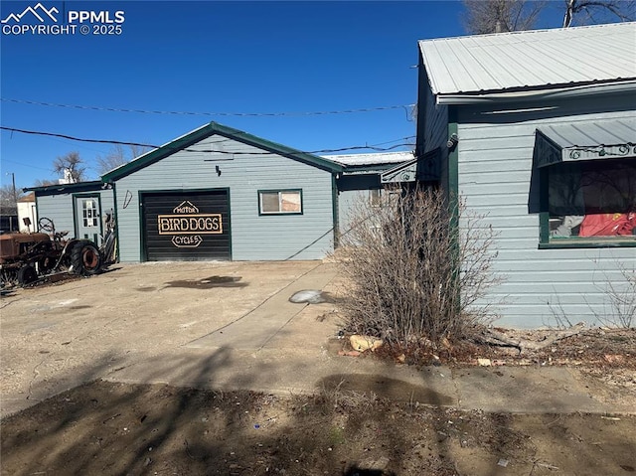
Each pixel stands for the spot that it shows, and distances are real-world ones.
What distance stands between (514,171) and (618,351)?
7.58 feet

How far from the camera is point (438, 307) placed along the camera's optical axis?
4.61m

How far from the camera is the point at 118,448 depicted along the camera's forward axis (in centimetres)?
311

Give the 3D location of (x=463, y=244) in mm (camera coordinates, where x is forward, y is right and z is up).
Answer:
(5285, 1815, -87)

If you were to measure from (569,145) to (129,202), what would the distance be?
14007 millimetres

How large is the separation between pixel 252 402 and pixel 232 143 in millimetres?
11784

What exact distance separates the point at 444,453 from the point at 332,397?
1076mm

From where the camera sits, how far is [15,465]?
2.96 metres

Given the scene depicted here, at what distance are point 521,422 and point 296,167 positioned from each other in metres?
11.6

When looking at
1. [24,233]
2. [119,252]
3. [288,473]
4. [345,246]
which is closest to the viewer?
[288,473]

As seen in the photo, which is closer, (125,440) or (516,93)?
(125,440)

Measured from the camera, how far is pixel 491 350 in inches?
186

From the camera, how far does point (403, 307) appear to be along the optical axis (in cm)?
462

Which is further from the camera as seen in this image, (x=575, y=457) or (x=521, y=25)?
(x=521, y=25)

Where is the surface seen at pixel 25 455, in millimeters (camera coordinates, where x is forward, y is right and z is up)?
(3072, -2121, -1577)

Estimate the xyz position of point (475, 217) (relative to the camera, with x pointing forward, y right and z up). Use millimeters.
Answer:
(5367, 1994, 264)

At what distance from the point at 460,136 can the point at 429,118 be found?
12.6 feet

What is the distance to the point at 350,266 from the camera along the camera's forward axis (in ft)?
16.2

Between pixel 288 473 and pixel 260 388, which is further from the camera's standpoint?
pixel 260 388

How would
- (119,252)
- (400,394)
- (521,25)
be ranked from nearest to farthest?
(400,394) → (119,252) → (521,25)

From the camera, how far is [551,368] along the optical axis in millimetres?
4281

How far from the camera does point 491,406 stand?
352 cm

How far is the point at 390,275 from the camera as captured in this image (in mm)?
4668
